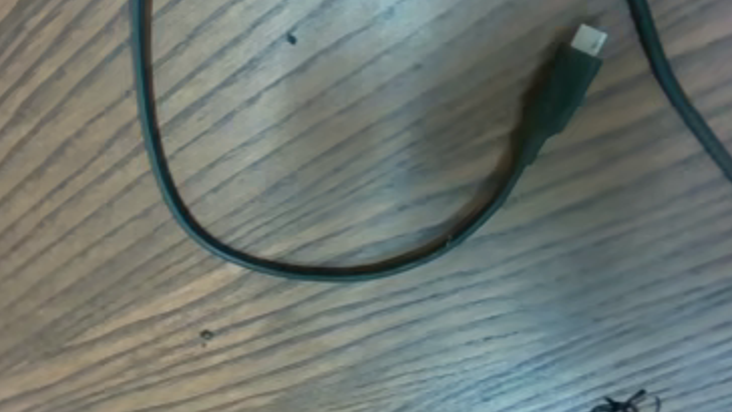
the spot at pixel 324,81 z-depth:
201 mm.
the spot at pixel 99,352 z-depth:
250 mm.
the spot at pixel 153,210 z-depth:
226 mm.
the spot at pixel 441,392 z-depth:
229 mm.
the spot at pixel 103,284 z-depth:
239 mm.
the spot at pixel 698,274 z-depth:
202 mm.
